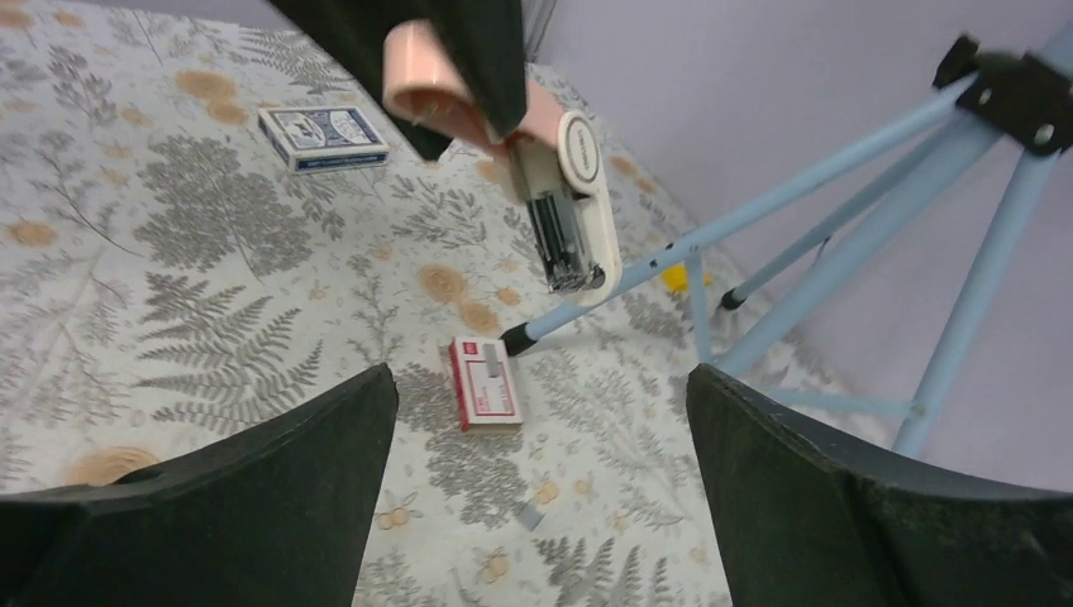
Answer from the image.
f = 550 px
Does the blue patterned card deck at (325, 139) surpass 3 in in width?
Yes.

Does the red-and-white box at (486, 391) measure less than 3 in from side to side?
Yes.

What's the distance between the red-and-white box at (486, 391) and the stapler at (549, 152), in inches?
Approximately 8.6 in.

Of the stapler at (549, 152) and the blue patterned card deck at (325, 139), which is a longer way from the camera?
The blue patterned card deck.

